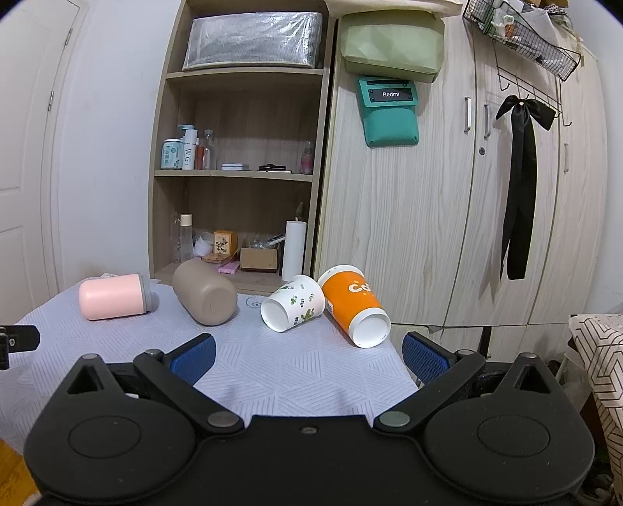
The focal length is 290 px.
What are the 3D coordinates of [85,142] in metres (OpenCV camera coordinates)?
(-1.076, -0.628, 1.011)

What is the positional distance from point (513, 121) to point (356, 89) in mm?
410

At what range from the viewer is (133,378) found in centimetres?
7.7

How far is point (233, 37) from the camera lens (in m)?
0.598

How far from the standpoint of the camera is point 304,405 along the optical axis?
27.8 centimetres

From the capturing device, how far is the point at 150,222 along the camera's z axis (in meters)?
0.773

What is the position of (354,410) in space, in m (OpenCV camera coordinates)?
(0.050, 0.144, 0.275)

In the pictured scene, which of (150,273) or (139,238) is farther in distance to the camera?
(139,238)

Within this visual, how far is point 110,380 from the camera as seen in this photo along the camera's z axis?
64 millimetres

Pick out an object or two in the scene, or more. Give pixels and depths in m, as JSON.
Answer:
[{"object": "pink cup", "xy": [115, 296], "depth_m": 0.361}, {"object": "orange paper cup", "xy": [354, 305], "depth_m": 0.408}, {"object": "wardrobe", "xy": [467, 194], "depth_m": 0.669}, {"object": "taupe cup", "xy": [206, 298], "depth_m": 0.385}, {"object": "white leaf-print paper cup", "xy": [293, 303], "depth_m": 0.413}]

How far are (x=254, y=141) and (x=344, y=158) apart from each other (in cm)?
45.9

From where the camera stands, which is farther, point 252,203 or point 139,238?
point 139,238

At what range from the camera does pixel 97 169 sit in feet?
3.468

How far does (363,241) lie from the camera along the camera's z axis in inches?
28.09

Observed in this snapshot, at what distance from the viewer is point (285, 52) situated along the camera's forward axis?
619 mm

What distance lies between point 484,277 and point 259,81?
880 millimetres

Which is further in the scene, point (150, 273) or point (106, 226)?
point (106, 226)

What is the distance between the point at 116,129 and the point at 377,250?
1239 mm
